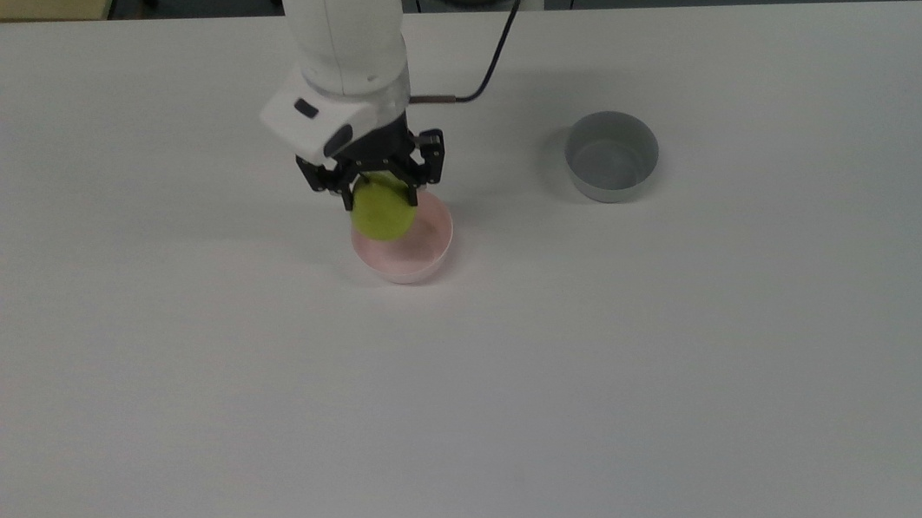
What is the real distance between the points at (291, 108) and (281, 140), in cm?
2.7
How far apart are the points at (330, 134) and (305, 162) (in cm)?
13.2
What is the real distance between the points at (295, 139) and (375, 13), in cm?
13.0
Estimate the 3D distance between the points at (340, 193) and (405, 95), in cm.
17.5
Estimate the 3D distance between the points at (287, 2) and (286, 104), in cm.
9.9
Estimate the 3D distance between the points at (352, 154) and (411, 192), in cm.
11.6
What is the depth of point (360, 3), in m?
0.543
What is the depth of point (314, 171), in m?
0.757
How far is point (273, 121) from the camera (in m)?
0.629
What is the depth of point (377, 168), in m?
0.769
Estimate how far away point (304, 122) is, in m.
0.626
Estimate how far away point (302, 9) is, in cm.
54.6
